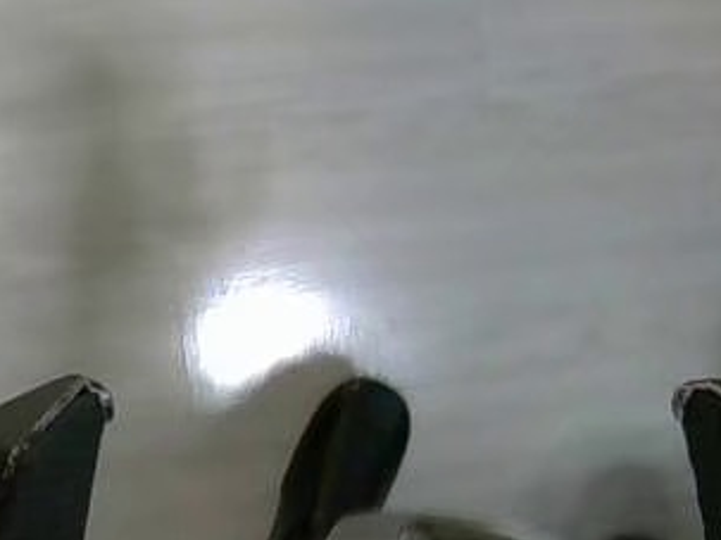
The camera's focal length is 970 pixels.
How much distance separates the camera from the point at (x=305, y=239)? 66.3cm.
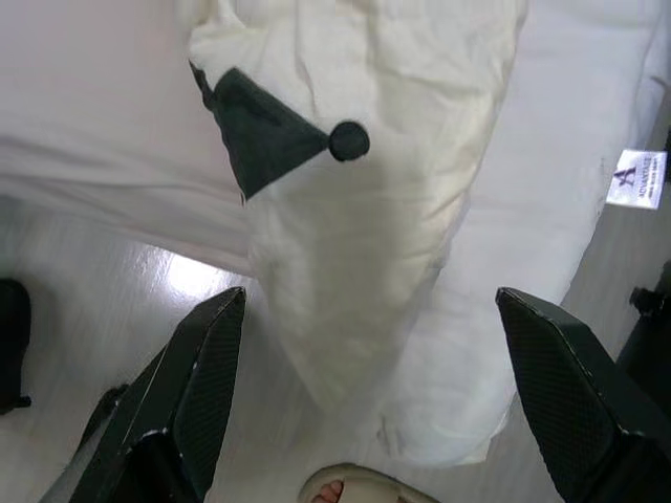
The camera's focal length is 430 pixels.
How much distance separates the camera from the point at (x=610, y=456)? 6.8cm.
